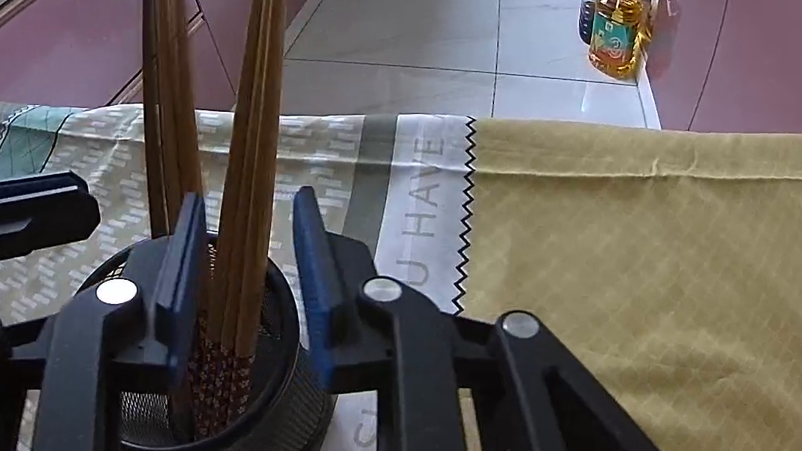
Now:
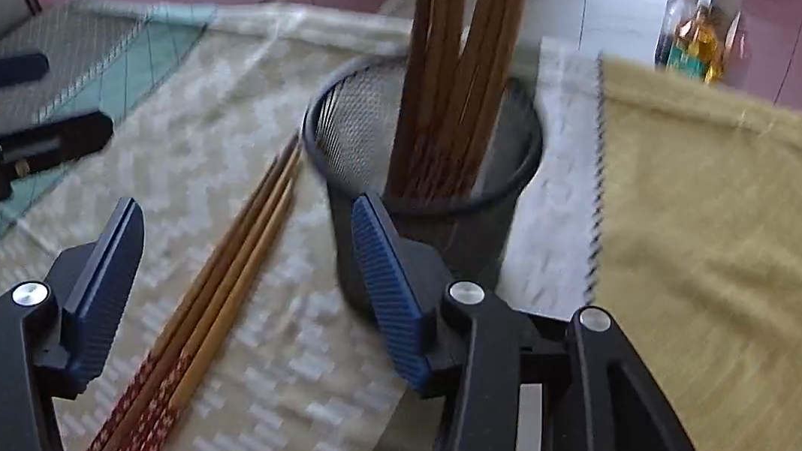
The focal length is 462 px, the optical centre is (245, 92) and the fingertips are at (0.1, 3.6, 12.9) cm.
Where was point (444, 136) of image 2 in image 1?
[212, 318]
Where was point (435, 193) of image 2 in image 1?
[211, 407]
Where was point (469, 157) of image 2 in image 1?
[238, 343]
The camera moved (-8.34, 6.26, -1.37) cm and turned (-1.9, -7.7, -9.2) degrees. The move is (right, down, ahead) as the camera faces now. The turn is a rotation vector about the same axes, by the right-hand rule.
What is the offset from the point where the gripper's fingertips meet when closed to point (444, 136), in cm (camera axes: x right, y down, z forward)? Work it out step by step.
In image 1: (212, 318)
Lens distortion: too large to triangulate
Depth ≈ 16.9 cm
Right of the camera ≈ 7.8 cm
Down from the camera ≈ 1.7 cm
Offset = (right, down, depth) − fingertips = (7.8, 1.7, 16.9) − (0.1, 3.6, 12.9) = (7.7, -1.9, 4.0) cm
Between the fingers? no
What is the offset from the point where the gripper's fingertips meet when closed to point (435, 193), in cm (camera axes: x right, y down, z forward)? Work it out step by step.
In image 1: (211, 407)
Lens distortion: too large to triangulate
Depth ≈ 17.0 cm
Right of the camera ≈ 7.6 cm
Down from the camera ≈ 4.0 cm
Offset = (right, down, depth) − fingertips = (7.6, 4.0, 17.0) − (0.1, 3.6, 12.9) = (7.5, 0.4, 4.1) cm
Between the fingers? no
